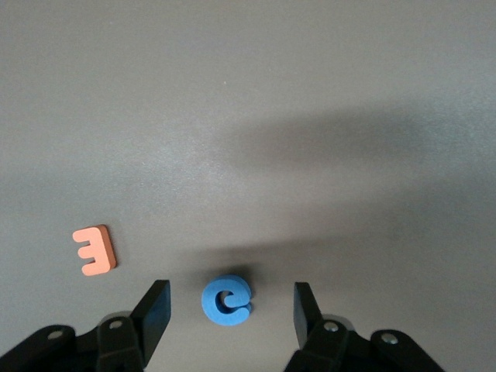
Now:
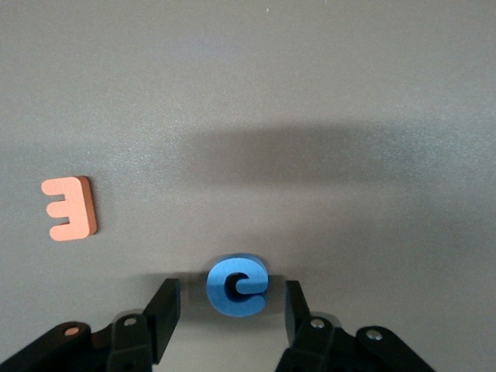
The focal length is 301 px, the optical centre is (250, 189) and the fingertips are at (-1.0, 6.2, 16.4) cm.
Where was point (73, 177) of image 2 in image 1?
[94, 227]
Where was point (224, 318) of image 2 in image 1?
[220, 326]
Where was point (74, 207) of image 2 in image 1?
[97, 249]
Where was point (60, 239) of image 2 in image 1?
[90, 274]
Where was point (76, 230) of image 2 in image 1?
[100, 266]
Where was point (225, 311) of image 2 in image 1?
[217, 321]
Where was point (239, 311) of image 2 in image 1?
[229, 320]
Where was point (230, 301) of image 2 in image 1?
[221, 313]
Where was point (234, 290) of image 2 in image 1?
[223, 304]
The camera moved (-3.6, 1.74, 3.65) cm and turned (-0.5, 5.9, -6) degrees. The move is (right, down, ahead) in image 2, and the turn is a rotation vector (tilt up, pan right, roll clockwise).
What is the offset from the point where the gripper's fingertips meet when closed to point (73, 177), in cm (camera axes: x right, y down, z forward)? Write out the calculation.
In image 1: (94, 227)
Lens distortion: small
Without the rotation = (94, 227) rotated by (0.5, -5.9, 6) degrees = (49, 207)
Parallax in y = 207 - 177 = 30 px
Pixels from centre = 207 - 189 = 18 px
Depth = (focal length * move down - pixels from centre * move ahead) / parallax = (301 * 1.74 - 18 * 3.65) / 30 = (523.74 - 65.7) / 30 = 458.04 / 30 = 15.3 cm
Right of the camera = (x - centre x) * depth / focal length = (73 - 250) * 15.3 / 301 = -9.0 cm
Down from the camera = (y - centre y) * depth / focal length = (177 - 189) * 15.3 / 301 = -0.6 cm
From the fingertips = (right, down, depth) - fingertips = (-9.0, -0.6, 15.3) - (-1.0, 6.2, 16.4) = (-8.0, -6.8, -1.1) cm
Between the fingers? no
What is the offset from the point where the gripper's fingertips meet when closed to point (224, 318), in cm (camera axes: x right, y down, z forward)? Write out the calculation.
In image 1: (220, 326)
Lens distortion: small
Without the rotation = (220, 326) rotated by (0.5, -5.9, 6) degrees = (174, 320)
Parallax in x = 174 - 224 = -50 px
Pixels from centre = 174 - 250 = -76 px
Depth = (focal length * move right - pixels from centre * move ahead) / parallax = (301 * (-3.6) - (-76) * 3.65) / (-50) = (-1083.6 - (-277.4)) / (-50) = -806.2 / (-50) = 16.1 cm
Right of the camera = (x - centre x) * depth / focal length = (224 - 250) * 16.1 / 301 = -1.4 cm
Down from the camera = (y - centre y) * depth / focal length = (318 - 189) * 16.1 / 301 = 6.9 cm
From the fingertips = (right, down, depth) - fingertips = (-1.4, 6.9, 16.1) - (-1.0, 6.2, 16.4) = (-0.4, 0.7, -0.3) cm
Between the fingers? yes
